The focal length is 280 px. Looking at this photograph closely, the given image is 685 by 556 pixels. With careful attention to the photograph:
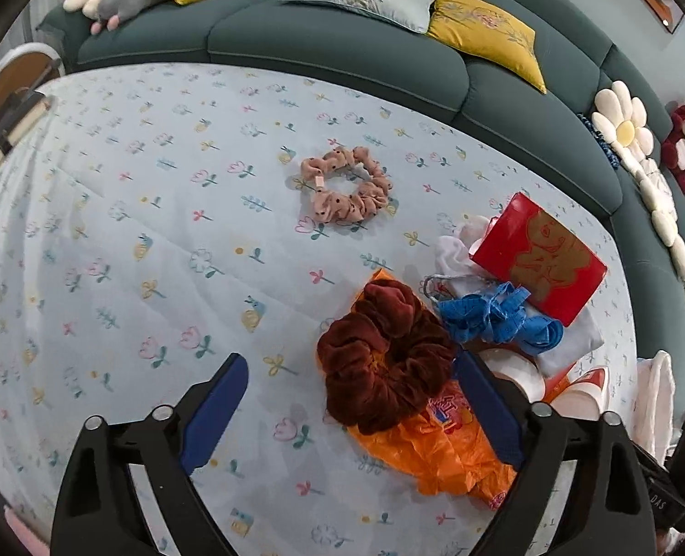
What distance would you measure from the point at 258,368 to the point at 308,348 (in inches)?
1.28

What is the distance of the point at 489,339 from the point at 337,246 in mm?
118

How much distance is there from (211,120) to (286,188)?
0.393 feet

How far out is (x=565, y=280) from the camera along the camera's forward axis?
0.14 metres

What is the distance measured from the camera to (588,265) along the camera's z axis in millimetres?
130

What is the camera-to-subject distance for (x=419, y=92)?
1.831 feet

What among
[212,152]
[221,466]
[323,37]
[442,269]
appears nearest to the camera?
[221,466]

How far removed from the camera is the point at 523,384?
0.14 meters

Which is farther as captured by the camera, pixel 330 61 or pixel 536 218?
pixel 330 61

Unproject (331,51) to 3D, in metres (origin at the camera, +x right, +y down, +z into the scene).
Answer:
(-0.032, -0.536, 0.510)

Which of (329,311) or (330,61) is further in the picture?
(330,61)

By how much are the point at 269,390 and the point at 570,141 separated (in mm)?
945

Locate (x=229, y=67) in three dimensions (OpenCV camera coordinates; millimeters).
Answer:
(-149, -270, 267)

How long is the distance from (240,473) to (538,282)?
0.21 meters

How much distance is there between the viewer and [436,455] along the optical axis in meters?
0.13

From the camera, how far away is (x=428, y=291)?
0.20m

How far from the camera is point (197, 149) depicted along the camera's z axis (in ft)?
0.68

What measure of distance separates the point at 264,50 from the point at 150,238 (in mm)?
640

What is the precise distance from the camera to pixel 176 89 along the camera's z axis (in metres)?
0.24

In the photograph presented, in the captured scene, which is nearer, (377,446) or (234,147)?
(377,446)

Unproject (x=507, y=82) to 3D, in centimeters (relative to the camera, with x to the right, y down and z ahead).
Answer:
(46.7, -55.9, 55.7)

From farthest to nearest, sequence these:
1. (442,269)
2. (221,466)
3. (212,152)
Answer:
(212,152) > (442,269) > (221,466)

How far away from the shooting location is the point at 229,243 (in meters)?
0.18
